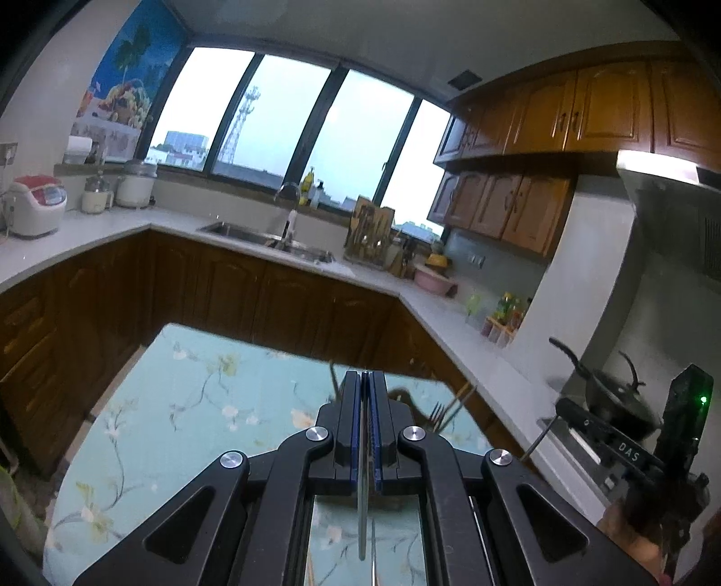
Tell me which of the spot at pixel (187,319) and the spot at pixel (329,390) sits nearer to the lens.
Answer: spot at pixel (329,390)
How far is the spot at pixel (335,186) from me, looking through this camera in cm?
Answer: 187
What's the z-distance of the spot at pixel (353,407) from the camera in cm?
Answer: 10
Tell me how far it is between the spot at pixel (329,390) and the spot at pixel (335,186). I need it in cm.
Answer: 165
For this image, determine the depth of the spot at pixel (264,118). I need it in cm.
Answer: 165
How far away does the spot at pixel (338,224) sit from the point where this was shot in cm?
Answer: 190
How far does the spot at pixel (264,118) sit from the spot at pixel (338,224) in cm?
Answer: 99
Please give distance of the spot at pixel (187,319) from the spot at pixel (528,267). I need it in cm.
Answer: 179
